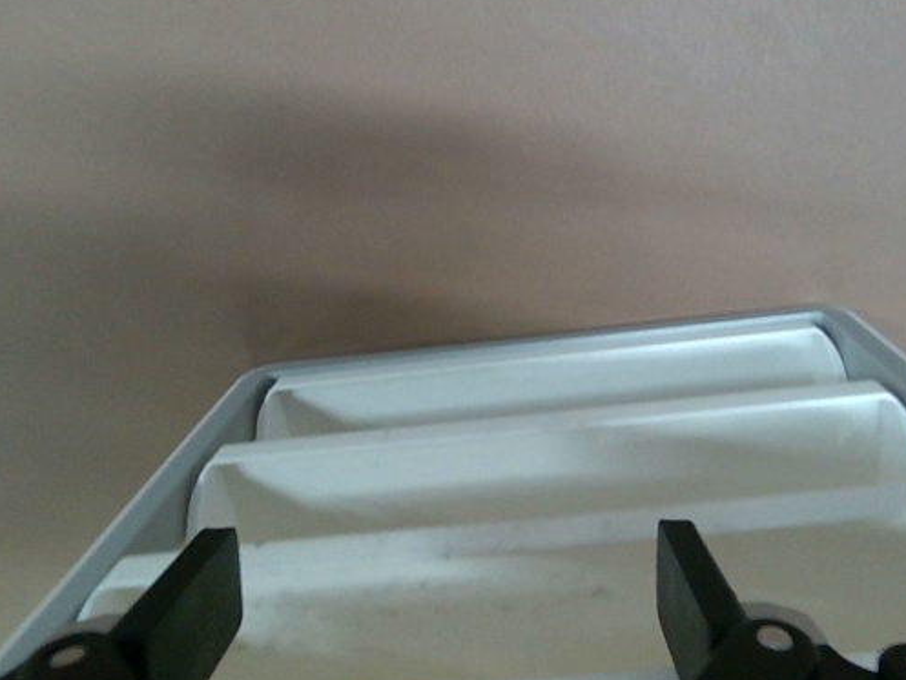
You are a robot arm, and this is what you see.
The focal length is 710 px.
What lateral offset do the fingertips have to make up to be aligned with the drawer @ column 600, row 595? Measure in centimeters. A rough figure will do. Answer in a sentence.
The lateral move that lines the hand up with the drawer @ column 600, row 595 is 4 cm to the right.
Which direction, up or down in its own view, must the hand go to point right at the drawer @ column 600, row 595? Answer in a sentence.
In the gripper's camera frame, the direction toward the drawer @ column 600, row 595 is down.
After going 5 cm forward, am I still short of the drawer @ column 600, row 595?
no
